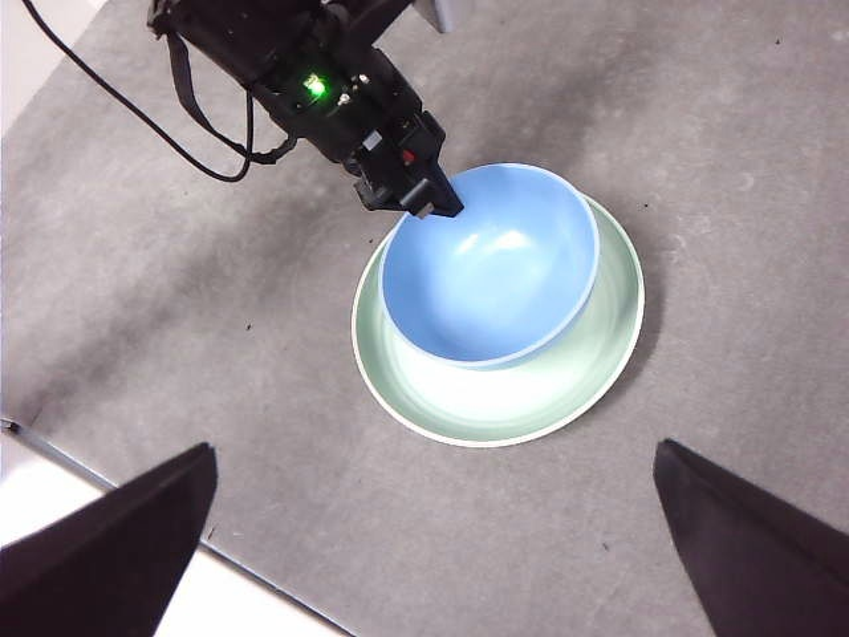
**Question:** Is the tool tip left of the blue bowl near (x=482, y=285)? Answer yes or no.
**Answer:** Yes.

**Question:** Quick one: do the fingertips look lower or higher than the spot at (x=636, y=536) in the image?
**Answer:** In the image, the fingertips appear higher than the spot at (x=636, y=536).

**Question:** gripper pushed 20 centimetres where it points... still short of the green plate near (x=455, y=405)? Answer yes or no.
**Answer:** Yes.

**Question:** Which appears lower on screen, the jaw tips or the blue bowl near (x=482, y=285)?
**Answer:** The jaw tips are lower in the 2D image.

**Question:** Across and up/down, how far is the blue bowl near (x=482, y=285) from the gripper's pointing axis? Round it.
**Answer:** It's 3 centimetres to the right and 6 centimetres down in the gripper's frame.

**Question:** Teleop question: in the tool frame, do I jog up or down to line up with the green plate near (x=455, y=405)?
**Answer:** You'd move down.

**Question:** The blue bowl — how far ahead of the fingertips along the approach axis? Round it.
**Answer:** It's 30 centimetres.

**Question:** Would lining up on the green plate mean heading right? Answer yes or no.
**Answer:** Yes.

